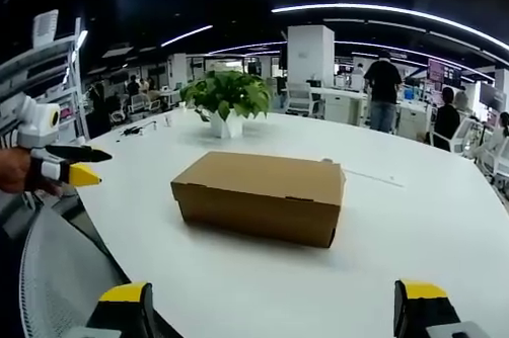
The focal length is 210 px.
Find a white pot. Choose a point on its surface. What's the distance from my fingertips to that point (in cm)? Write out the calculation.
Where the fingertips would meet: pixel (288, 278), depth ≈ 12.8 cm
White pot: pixel (230, 129), depth ≈ 87.0 cm
Forward = object depth - fingertip depth = 87.0 - 12.8 = 74.2 cm
Right of the fingertips ≈ -18.0 cm
Down from the fingertips ≈ -32.2 cm
Total distance = √(forward² + right² + down²) = √(74.2² + (-18.0)² + (-32.2)²) = 82.9 cm
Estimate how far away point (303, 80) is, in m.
5.207
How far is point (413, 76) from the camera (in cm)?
446.6
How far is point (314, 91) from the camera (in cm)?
322.4
